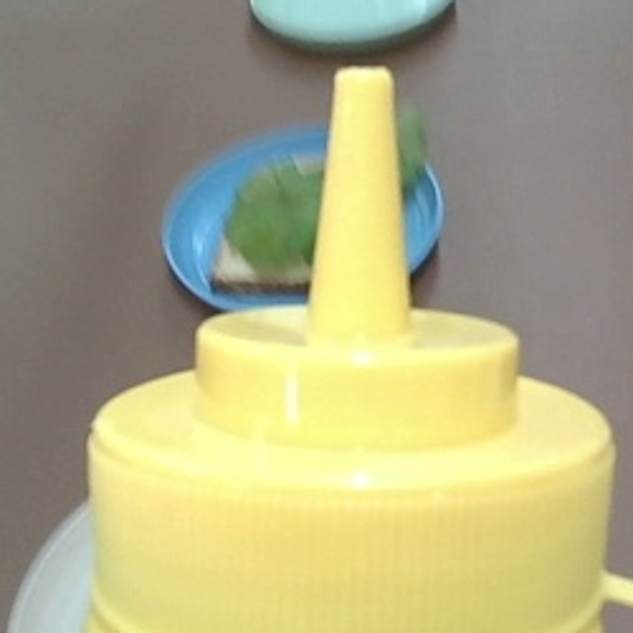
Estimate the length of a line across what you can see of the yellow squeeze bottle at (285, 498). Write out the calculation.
Actual span ≈ 5.1 cm
Edges: (92, 490), (606, 512)
Span in pixels = √((606 - 92)² + (512 - 490)²) = 514 px
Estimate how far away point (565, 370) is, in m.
0.62
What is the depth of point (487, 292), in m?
0.67
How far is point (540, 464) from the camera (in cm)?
9.3
